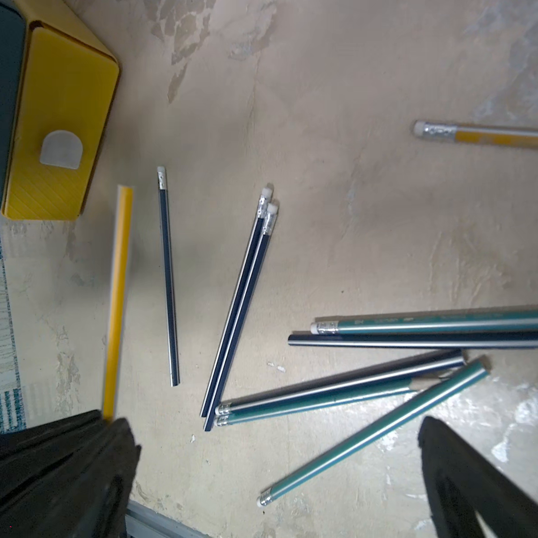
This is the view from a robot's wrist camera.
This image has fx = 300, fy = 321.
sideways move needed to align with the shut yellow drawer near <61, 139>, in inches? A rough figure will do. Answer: Left 8 in.
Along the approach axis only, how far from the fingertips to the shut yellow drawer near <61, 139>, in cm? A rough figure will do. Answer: Approx. 26 cm.
